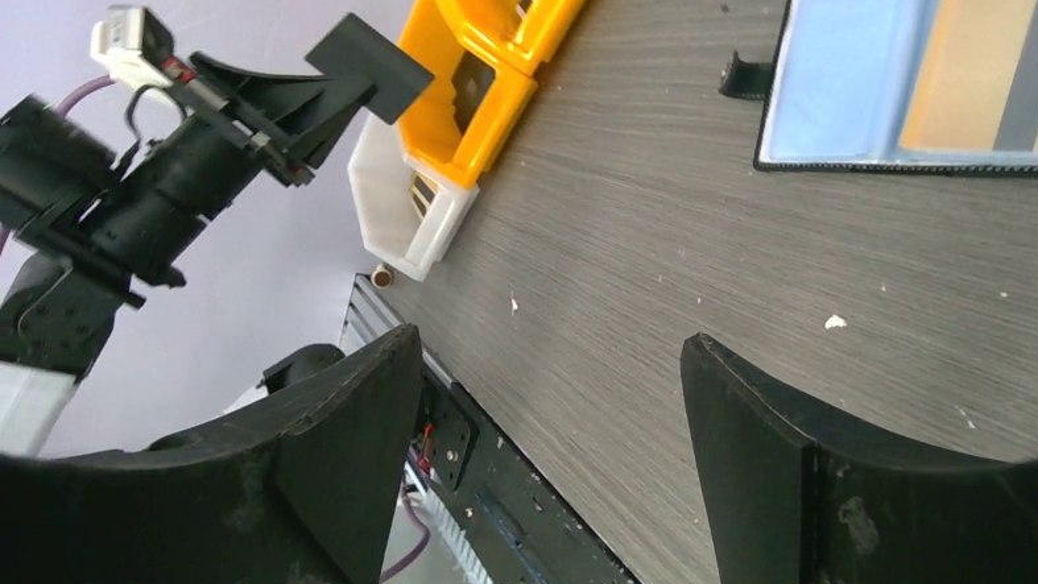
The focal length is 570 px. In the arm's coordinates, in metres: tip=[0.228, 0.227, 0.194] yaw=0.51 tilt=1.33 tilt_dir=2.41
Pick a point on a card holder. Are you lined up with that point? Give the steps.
Card holder: pixel (942, 71)
Going straight down, the gripper lands at: (872, 381)
Error right in the picture ≈ 0.054 m
Error up in the picture ≈ 0.126 m
Picture right, in the arm's axes = (cos(yaw), sin(yaw)) = (cos(0.51), sin(0.51)) = (0.873, 0.488)
Picture up, in the arm's axes = (-sin(yaw), cos(yaw)) = (-0.488, 0.873)
Move = error right × picture right + error up × picture up = 0.054 × (0.873, 0.488) + 0.126 × (-0.488, 0.873) = (-0.014, 0.136) m
Target = tip + move = (0.228, 0.227) + (-0.014, 0.136) = (0.214, 0.363) m
Length of the move = √((-0.014)² + 0.136²) = 0.137 m
Lined up (within 0.02 m)? 0.137 ≥ 0.02, so no
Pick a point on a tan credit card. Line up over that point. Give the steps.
Tan credit card: pixel (1008, 48)
Going straight down, the gripper lands at: (872, 381)
Error right in the picture ≈ 0.077 m
Error up in the picture ≈ 0.124 m
Picture right, in the arm's axes = (cos(yaw), sin(yaw)) = (cos(0.51), sin(0.51)) = (0.873, 0.488)
Picture up, in the arm's axes = (-sin(yaw), cos(yaw)) = (-0.488, 0.873)
Move = error right × picture right + error up × picture up = 0.077 × (0.873, 0.488) + 0.124 × (-0.488, 0.873) = (0.007, 0.146) m
Target = tip + move = (0.228, 0.227) + (0.007, 0.146) = (0.235, 0.373) m
Length of the move = √(0.007² + 0.146²) = 0.146 m
Lined up before the move (within 0.02 m)? 0.146 ≥ 0.02, so no
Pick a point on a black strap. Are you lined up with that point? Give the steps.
Black strap: pixel (747, 75)
Going straight down, the gripper lands at: (872, 381)
Error right in the picture ≈ -0.037 m
Error up in the picture ≈ 0.173 m
Picture right, in the arm's axes = (cos(yaw), sin(yaw)) = (cos(0.51), sin(0.51)) = (0.873, 0.488)
Picture up, in the arm's axes = (-sin(yaw), cos(yaw)) = (-0.488, 0.873)
Move = error right × picture right + error up × picture up = -0.037 × (0.873, 0.488) + 0.173 × (-0.488, 0.873) = (-0.117, 0.133) m
Target = tip + move = (0.228, 0.227) + (-0.117, 0.133) = (0.111, 0.360) m
Length of the move = √((-0.117)² + 0.133²) = 0.177 m
Lined up (within 0.02 m)? 0.177 ≥ 0.02, so no
